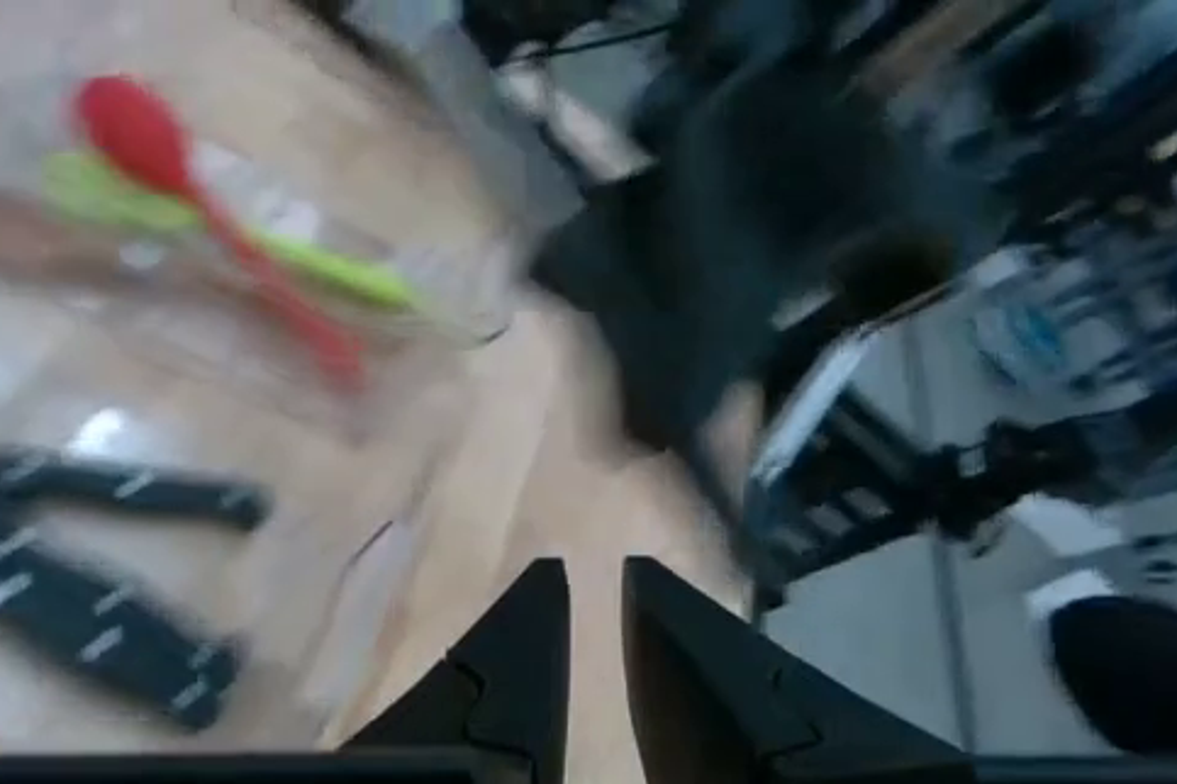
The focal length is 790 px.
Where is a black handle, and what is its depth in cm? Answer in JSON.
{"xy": [84, 619], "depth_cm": 28.0}
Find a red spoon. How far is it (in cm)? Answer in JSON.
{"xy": [127, 122], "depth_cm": 38.3}
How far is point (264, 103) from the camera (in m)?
0.49
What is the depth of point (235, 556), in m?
0.34
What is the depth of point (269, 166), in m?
0.47
